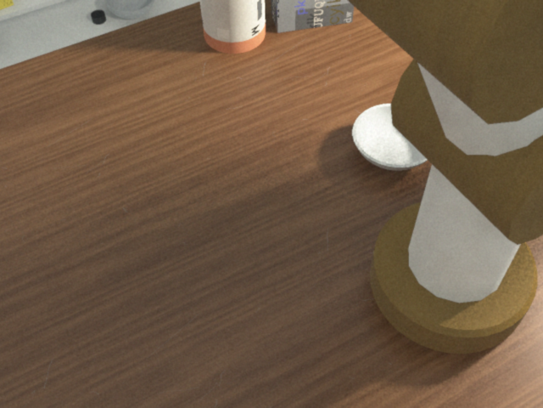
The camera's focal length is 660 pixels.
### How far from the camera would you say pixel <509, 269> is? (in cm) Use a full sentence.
Pixel <509, 269> is at a depth of 49.5 centimeters.

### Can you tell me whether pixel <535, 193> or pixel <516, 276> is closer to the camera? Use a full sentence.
Weighing pixel <535, 193> against pixel <516, 276> for camera distance, the nearer is pixel <535, 193>.

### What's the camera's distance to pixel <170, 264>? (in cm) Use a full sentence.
The estimated depth of pixel <170, 264> from the camera is 54.3 centimeters.

